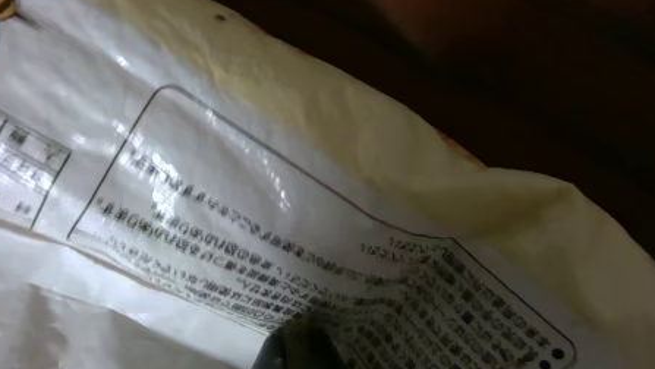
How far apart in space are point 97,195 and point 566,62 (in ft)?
0.282

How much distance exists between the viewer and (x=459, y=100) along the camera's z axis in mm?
95

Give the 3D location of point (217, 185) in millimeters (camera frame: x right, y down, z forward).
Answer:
(-18, 0, 77)

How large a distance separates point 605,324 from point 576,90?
0.041 meters

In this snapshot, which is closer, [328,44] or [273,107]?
[273,107]

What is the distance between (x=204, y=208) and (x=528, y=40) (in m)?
0.065

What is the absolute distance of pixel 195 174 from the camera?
0.250 ft

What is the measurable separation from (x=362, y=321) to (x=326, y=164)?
3.2cm

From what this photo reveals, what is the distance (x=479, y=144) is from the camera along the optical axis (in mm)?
96

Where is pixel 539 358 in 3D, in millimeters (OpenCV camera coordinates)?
(35, 29, 82)

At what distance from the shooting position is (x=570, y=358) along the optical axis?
0.082m

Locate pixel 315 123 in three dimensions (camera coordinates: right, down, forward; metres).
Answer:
(-0.002, -0.010, 0.077)

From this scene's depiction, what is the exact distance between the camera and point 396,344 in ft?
0.288

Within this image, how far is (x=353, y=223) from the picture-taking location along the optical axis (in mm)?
80

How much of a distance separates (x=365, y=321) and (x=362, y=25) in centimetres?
5.7

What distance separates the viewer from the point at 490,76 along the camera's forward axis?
0.304 feet

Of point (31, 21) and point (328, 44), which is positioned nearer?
point (31, 21)

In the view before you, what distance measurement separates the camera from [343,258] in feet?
0.269

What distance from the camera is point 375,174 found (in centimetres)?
7.9
